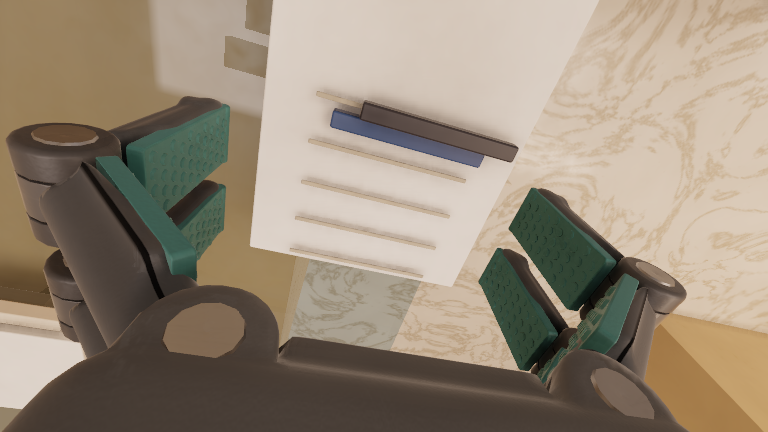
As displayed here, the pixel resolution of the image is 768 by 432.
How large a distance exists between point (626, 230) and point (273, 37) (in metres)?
1.528

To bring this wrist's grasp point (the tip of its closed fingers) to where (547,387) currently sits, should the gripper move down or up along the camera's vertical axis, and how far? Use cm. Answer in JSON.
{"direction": "down", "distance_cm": 3.0}

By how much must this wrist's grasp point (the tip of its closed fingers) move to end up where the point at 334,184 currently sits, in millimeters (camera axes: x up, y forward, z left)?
(25, 164, 41)

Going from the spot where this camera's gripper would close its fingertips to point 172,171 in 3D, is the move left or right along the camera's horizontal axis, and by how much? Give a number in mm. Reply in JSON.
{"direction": "left", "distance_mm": 49}

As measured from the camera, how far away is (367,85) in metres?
0.252

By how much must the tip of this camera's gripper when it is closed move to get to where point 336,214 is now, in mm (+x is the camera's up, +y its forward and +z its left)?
(-2, 180, 42)

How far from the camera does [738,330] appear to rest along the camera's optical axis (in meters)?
1.609

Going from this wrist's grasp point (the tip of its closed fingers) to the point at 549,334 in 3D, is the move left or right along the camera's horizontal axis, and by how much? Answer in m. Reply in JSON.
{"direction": "right", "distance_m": 0.056}

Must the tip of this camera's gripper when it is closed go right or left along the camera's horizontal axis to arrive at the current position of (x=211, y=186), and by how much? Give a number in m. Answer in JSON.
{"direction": "left", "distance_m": 0.058}

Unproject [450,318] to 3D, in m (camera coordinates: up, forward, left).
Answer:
(-0.489, 1.547, -0.317)

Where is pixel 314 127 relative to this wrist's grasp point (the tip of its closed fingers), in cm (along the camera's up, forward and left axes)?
(7.0, 13.8, 5.4)

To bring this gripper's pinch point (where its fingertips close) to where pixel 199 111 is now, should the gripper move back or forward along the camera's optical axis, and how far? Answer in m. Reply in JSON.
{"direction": "back", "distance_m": 0.036}

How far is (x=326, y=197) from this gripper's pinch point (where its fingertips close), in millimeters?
178

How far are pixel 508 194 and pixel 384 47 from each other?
108.4 centimetres

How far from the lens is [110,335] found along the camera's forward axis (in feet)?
0.137

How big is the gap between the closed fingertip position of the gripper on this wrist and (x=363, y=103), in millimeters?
138

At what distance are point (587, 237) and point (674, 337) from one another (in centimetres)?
183.6

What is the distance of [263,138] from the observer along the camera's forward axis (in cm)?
27.0

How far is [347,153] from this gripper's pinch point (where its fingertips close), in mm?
161

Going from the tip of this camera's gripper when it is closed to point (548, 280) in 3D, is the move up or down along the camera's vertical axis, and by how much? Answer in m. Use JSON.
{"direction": "down", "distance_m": 0.025}
